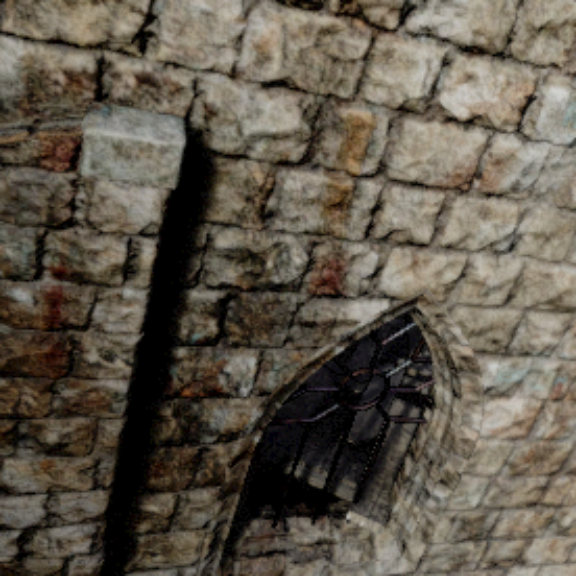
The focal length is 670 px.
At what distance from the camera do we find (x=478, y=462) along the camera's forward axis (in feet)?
20.1

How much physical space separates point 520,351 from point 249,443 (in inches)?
89.1

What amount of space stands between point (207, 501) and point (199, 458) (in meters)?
0.53

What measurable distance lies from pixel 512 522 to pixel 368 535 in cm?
144

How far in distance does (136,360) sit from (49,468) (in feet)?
3.15

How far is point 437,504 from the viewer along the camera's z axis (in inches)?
254

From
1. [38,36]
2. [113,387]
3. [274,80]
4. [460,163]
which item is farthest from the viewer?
[113,387]

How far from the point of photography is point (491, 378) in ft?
18.1

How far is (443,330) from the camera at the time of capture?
5180 millimetres

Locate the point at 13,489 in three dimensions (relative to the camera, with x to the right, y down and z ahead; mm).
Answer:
(-1606, 1191, 4846)

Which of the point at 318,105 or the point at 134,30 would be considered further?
the point at 318,105

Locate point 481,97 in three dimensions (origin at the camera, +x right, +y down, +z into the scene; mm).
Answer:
(1187, -1178, 3870)

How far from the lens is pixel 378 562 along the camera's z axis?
688 cm

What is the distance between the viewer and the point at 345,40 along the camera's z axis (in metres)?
3.57

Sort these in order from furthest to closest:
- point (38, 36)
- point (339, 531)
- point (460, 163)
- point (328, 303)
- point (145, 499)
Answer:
point (339, 531) → point (145, 499) → point (328, 303) → point (460, 163) → point (38, 36)

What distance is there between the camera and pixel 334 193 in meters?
4.19

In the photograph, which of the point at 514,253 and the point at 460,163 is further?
the point at 514,253

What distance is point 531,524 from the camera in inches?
269

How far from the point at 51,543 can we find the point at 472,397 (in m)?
3.19

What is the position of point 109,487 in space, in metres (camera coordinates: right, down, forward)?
(-1.09, 1.26, 5.01)

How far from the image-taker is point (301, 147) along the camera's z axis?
13.0ft

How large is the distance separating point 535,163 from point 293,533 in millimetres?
4282
